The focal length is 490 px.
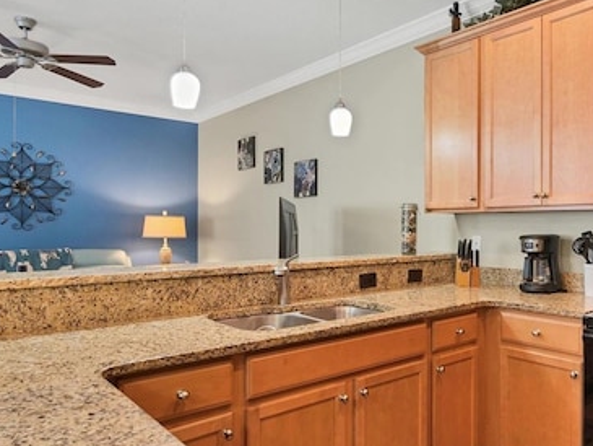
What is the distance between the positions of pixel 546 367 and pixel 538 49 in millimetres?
1601

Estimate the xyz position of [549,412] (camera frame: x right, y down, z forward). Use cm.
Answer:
(114, 85, 206)

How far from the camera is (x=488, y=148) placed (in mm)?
2675

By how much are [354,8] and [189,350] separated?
2586 mm

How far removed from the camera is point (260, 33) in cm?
388

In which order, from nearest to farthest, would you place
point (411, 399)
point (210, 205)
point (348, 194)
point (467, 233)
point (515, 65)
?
point (411, 399) < point (515, 65) < point (467, 233) < point (348, 194) < point (210, 205)

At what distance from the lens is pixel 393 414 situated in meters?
2.02

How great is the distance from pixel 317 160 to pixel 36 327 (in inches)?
117

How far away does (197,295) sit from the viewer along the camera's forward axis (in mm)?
2211

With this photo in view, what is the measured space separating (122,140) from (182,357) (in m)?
5.22

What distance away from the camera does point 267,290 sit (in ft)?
7.81

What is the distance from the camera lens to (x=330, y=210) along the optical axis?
437 cm

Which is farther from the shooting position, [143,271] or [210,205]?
[210,205]

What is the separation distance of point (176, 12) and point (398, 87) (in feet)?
5.33

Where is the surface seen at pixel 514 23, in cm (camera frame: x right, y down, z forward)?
(118, -108, 254)

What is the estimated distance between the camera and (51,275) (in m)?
2.03

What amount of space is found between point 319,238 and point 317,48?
163 cm

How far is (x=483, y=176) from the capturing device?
270 centimetres

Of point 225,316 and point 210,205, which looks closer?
point 225,316

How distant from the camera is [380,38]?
3.70 meters

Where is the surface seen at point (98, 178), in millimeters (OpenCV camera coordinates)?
(-2213, -508, 6155)

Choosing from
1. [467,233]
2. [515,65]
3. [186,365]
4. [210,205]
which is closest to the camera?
[186,365]

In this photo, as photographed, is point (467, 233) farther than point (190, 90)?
Yes
